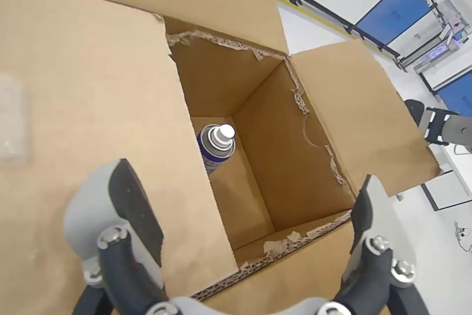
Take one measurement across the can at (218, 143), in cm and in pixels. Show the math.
Real size ~ 4.6 cm
Opposite edges: (212, 123), (224, 161)
Apparent size = sqrt((224 - 212)**2 + (161 - 123)**2) = 40 px
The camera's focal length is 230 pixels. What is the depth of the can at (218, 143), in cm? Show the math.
Distance from the camera = focal length * real size / apparent size = 230 * 4.6 / 40 = 26.4 cm
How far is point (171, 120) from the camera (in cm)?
17.0
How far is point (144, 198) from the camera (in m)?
0.106
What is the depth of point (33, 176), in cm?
11.2
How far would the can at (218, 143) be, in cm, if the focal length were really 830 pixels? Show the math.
Distance from the camera = focal length * real size / apparent size = 830 * 4.6 / 40 = 95.4 cm
